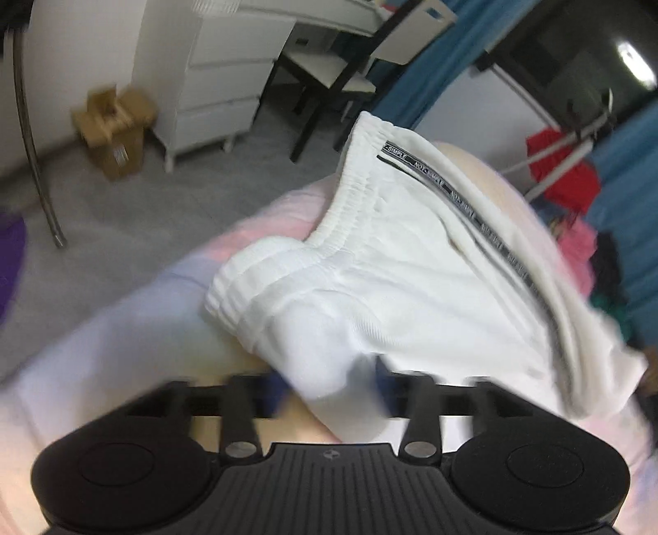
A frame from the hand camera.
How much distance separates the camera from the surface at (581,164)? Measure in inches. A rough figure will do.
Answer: about 37 in
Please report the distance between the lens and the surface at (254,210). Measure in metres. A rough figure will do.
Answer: about 1.11 m
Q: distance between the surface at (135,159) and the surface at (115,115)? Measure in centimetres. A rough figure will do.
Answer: about 19 cm
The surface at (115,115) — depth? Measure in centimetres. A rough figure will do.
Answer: about 75 cm
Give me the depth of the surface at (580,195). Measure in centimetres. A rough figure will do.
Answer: about 100 cm
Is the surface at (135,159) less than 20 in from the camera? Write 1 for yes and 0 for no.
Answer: 0
